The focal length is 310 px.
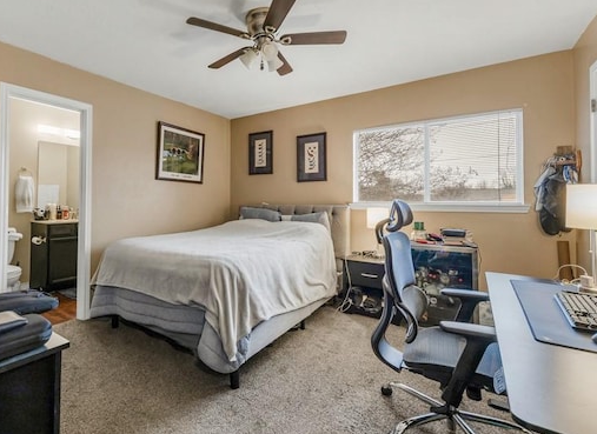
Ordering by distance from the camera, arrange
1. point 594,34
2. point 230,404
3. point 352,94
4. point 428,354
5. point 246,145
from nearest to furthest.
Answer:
1. point 428,354
2. point 230,404
3. point 594,34
4. point 352,94
5. point 246,145

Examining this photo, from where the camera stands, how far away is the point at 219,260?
2146 millimetres

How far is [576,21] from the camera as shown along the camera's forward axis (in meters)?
2.38

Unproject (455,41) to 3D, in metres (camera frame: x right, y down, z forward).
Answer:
(1.31, -1.49, 2.62)

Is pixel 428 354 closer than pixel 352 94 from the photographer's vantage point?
Yes

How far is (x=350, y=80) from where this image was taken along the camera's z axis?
3.42 meters

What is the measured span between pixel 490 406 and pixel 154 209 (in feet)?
11.8

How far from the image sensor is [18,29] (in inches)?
85.8

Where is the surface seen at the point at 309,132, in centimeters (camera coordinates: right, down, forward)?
(13, -118, 422)

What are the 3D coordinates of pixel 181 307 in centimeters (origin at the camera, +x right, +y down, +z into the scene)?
(-85, 64, 222)

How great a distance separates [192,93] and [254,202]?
5.87 feet

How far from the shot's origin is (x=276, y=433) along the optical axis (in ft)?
5.67

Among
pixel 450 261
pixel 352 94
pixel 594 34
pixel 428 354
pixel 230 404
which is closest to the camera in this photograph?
pixel 428 354

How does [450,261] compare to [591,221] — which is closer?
[591,221]

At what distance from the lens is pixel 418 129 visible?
3606 millimetres

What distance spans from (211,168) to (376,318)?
3021 mm

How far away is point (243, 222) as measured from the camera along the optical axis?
13.1ft

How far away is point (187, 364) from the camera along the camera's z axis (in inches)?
92.3

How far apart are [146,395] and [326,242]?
215 centimetres

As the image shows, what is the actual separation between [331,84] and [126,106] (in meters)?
2.36

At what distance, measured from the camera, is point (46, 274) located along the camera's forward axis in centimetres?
380

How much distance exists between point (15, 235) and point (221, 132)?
2.95 meters

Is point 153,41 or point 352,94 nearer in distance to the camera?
point 153,41
